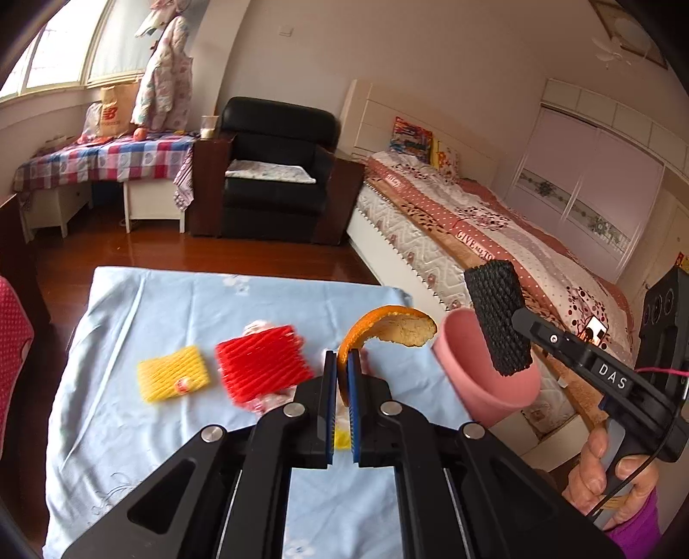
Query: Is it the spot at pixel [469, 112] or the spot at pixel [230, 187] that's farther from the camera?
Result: The spot at pixel [469, 112].
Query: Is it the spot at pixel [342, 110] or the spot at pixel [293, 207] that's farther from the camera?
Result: The spot at pixel [342, 110].
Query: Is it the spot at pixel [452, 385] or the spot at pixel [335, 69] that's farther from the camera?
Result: The spot at pixel [335, 69].
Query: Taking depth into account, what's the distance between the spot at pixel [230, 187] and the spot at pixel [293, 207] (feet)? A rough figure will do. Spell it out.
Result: One foot.
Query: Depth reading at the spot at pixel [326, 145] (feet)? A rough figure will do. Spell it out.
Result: Six feet.
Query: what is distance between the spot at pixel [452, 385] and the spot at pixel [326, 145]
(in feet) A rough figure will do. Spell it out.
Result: Six feet.
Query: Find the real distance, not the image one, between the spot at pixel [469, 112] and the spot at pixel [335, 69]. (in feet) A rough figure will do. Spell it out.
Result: Four feet.
